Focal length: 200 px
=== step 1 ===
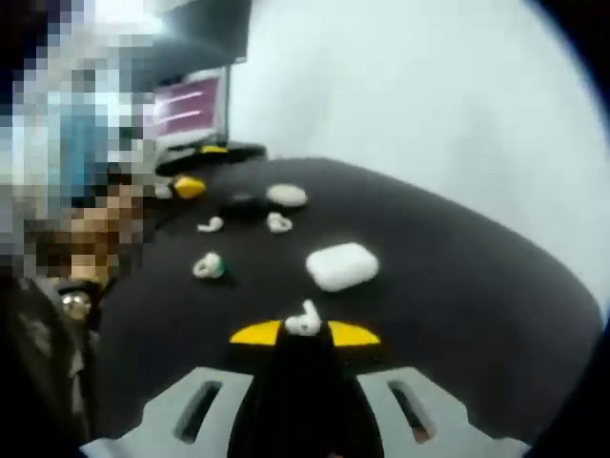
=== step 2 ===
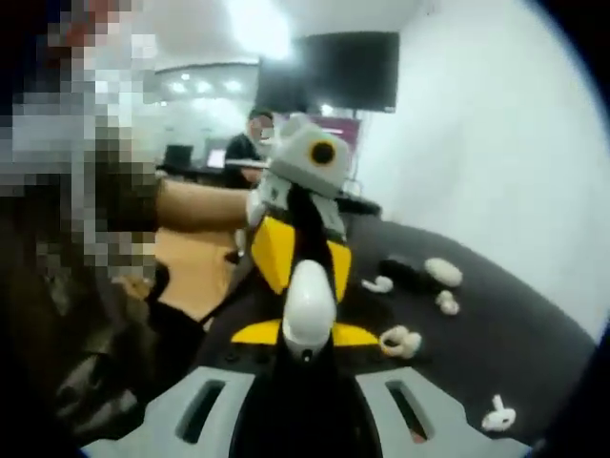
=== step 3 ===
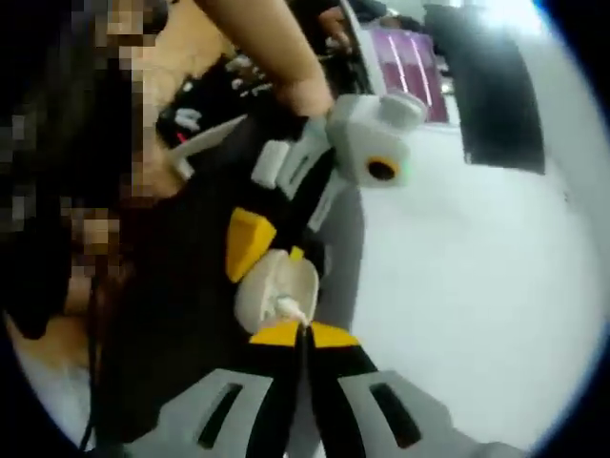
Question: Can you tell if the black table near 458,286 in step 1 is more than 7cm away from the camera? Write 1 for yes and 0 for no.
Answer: 1

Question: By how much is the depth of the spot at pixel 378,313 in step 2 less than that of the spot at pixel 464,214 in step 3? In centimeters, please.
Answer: 59.5cm

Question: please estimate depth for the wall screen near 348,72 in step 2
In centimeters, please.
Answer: about 57.1cm

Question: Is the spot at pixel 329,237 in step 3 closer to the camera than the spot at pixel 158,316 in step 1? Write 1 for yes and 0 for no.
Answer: 0

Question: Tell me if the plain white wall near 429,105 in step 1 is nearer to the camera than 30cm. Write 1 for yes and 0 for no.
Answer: 0

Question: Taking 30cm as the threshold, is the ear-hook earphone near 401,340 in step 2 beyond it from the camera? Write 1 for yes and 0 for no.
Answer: 0

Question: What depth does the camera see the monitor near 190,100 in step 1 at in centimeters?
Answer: about 56.8cm

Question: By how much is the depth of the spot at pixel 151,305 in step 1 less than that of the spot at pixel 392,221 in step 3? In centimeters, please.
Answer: 77.5cm

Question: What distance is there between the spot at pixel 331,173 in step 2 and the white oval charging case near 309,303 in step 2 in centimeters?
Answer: about 15.1cm

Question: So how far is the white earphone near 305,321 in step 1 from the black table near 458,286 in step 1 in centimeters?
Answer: about 16.0cm

